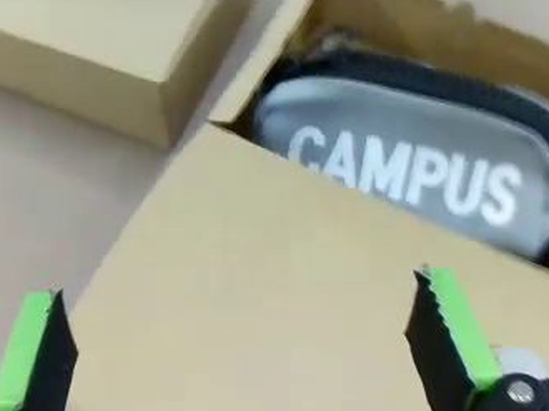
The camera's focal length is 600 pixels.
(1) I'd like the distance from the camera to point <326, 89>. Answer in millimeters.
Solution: Looks like 365 mm.
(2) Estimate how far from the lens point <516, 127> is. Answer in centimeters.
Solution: About 34.0 cm.
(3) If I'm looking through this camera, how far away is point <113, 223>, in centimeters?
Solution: Roughly 41.6 cm.
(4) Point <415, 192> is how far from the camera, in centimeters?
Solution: Depth: 37.8 cm.
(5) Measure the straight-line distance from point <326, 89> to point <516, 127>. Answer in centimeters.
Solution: About 11.9 cm, straight-line.
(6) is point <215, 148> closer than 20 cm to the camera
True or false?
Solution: false
